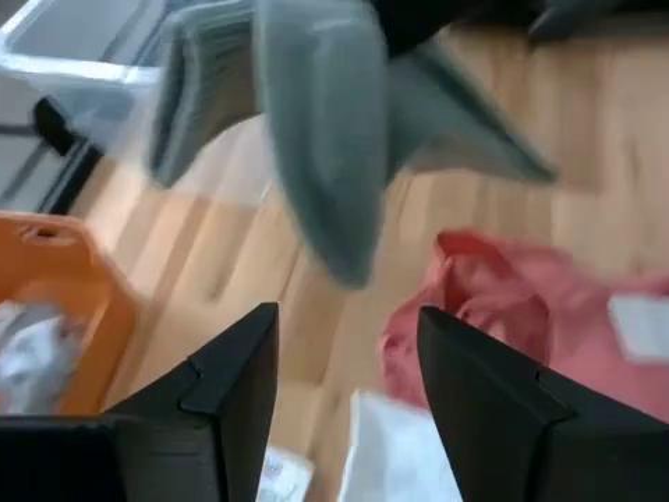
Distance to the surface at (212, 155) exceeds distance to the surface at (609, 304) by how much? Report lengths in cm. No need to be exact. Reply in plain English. Just about 11 centimeters.
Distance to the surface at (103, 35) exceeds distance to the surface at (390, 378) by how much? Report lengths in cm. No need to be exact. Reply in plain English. Just about 9 centimeters.
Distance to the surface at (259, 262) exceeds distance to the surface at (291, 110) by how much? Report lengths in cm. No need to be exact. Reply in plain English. Just about 24 centimeters.
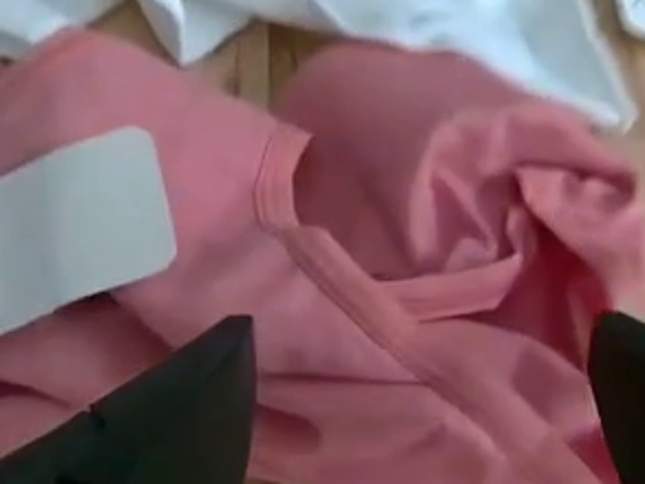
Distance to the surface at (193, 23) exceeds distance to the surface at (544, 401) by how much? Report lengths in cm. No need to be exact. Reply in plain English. Just about 6 centimeters.
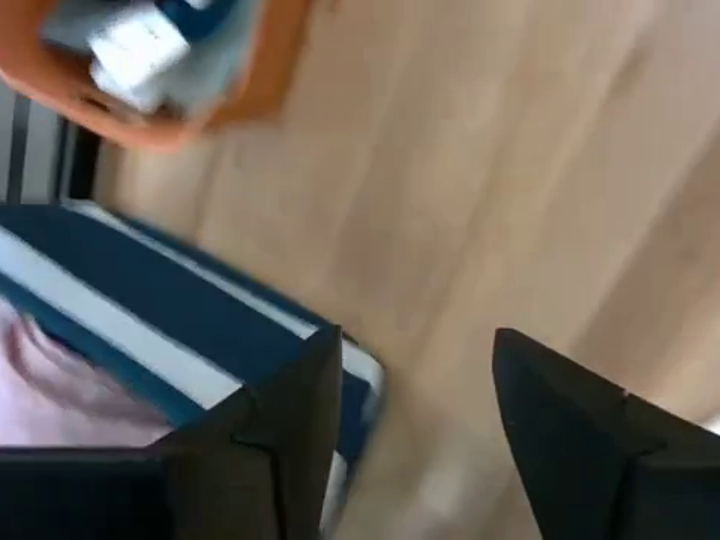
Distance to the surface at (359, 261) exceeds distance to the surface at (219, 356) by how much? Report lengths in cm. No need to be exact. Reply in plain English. Just about 6 centimeters.
